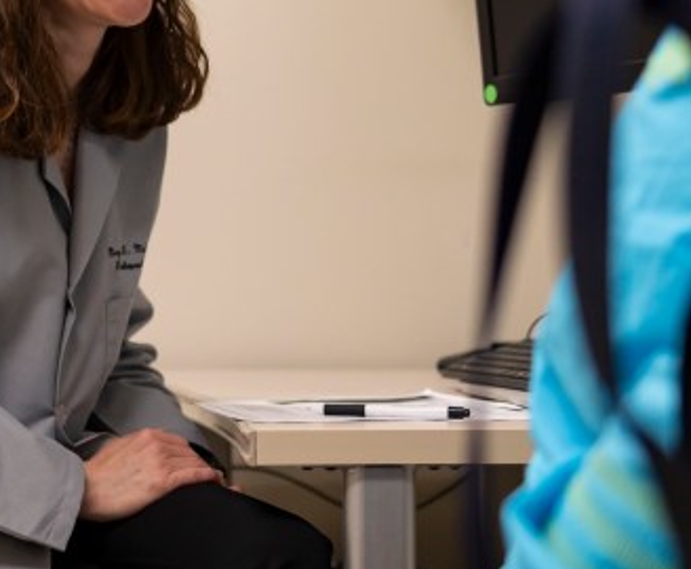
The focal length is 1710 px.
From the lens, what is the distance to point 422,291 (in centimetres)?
256

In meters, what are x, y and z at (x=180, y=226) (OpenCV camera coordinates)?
(-0.24, -0.08, 2.47)

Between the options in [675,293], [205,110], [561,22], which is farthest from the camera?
[205,110]

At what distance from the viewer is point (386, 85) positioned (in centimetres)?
254

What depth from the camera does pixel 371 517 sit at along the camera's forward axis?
1.71 m

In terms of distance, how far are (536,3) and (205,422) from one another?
640mm

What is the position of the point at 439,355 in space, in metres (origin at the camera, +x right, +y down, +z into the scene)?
(0.14, 0.11, 2.58)

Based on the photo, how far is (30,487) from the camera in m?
1.66

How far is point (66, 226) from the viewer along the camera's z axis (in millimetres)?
1815

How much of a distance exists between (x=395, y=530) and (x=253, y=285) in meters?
0.84

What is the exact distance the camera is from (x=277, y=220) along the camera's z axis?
251cm

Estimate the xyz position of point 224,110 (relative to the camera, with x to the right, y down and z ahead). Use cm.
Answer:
(-18, -25, 248)

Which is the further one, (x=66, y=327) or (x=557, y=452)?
(x=66, y=327)

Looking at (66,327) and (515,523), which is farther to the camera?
(66,327)

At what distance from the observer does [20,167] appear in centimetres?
175

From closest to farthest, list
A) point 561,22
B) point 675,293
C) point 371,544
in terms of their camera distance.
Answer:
point 561,22
point 675,293
point 371,544

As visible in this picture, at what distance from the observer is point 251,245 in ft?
8.20

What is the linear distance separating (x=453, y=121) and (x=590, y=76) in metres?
2.12

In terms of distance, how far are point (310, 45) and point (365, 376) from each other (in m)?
0.50

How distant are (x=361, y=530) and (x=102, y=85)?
595 millimetres

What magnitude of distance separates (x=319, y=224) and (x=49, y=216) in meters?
0.79

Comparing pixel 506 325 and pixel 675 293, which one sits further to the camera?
pixel 506 325

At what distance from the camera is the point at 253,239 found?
2498 mm
